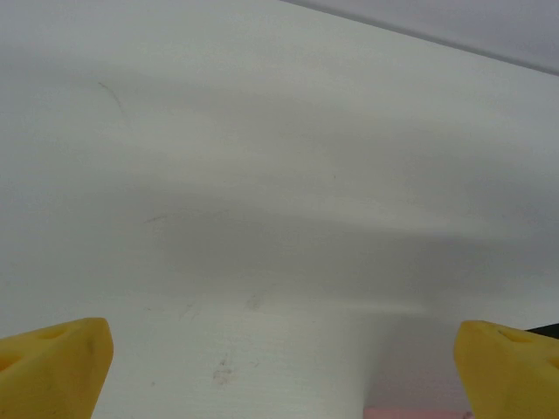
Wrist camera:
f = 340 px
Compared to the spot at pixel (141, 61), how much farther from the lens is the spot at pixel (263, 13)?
3.2 in
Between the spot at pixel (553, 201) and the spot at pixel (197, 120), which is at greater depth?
the spot at pixel (553, 201)
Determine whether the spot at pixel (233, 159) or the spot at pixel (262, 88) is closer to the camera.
the spot at pixel (233, 159)
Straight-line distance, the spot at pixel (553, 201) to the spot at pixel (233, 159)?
14.9 in
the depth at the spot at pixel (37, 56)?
12.4 in
